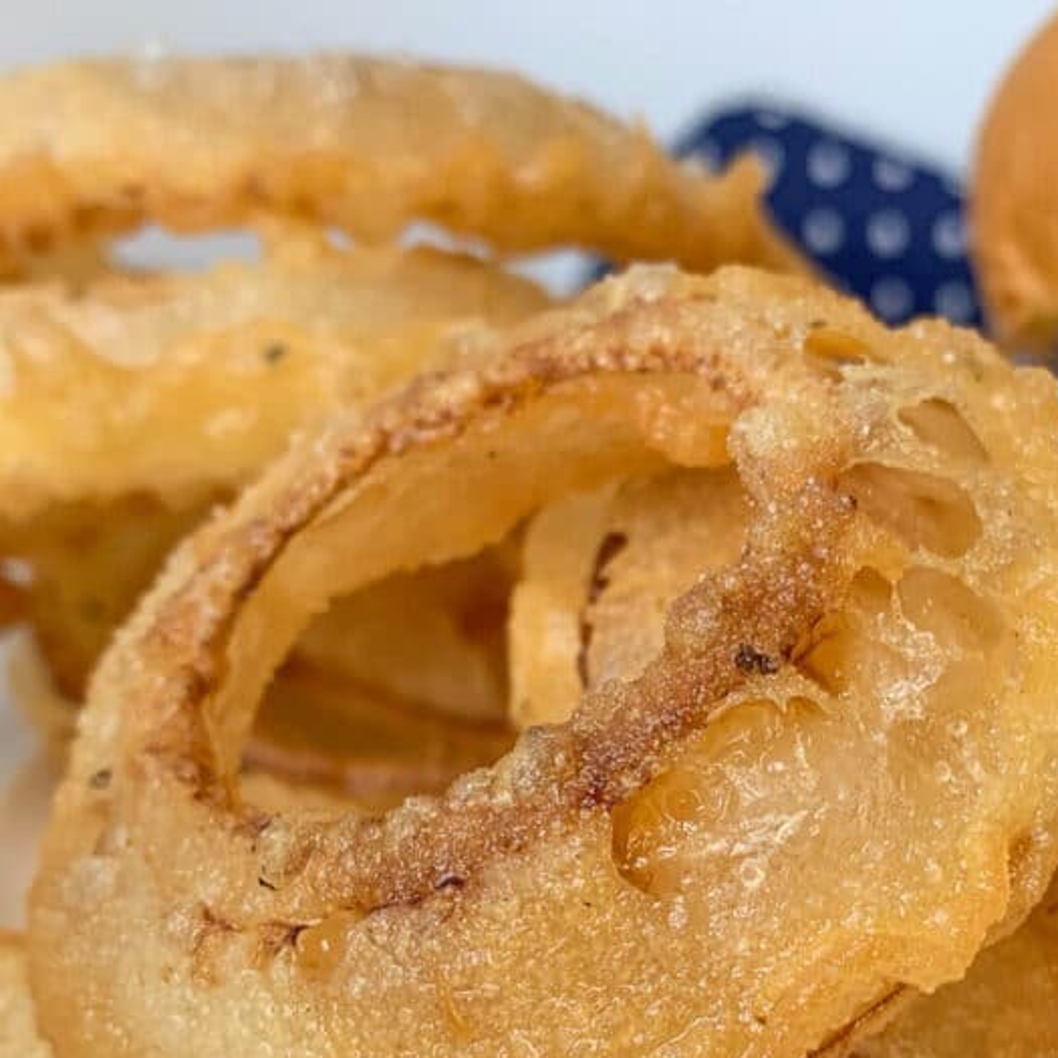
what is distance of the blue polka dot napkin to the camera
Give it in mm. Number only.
376
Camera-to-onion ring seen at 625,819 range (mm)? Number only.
180
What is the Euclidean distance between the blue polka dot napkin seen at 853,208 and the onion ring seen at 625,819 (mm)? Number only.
213
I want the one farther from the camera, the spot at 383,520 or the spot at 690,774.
spot at 383,520
